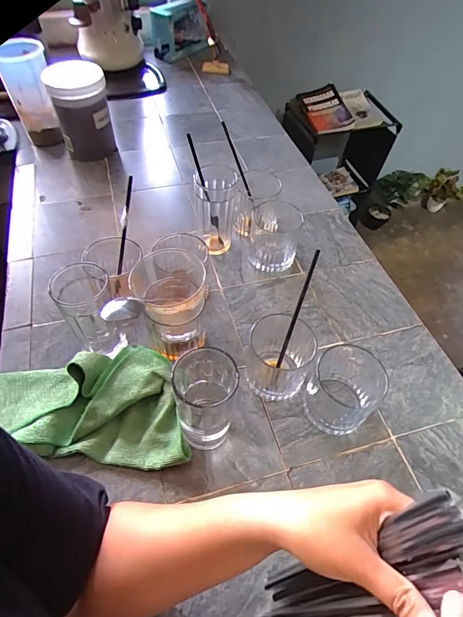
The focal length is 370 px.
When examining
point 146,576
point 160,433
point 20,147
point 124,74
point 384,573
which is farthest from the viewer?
point 124,74

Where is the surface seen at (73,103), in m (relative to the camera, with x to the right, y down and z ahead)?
(-0.314, -0.409, 0.745)

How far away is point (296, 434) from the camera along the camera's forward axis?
48.8 cm

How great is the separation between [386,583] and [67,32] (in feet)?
4.803

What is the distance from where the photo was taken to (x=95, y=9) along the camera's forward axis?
3.181ft

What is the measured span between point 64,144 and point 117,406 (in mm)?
673

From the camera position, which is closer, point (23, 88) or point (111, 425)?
point (111, 425)

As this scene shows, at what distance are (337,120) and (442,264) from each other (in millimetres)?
1020

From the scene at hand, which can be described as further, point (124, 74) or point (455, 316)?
point (455, 316)

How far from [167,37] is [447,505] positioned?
1.338 m

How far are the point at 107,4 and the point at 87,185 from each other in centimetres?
58.8

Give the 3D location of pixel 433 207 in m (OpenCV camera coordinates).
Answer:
(1.365, -0.682, 2.529)

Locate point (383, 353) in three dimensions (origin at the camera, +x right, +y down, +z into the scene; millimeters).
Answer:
(232, 69, 570)

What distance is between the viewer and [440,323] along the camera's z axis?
6.017 ft

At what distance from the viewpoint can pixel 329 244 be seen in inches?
28.22

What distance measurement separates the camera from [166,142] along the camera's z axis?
912mm

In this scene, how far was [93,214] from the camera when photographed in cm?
74.9

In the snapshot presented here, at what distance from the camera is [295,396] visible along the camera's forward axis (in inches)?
20.28

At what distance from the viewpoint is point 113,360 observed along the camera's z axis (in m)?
0.515

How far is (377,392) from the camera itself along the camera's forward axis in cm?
51.4

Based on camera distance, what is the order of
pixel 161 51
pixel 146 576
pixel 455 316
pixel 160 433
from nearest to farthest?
pixel 146 576
pixel 160 433
pixel 161 51
pixel 455 316

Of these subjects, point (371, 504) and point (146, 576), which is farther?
point (146, 576)

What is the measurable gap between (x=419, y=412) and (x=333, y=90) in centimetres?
160.2
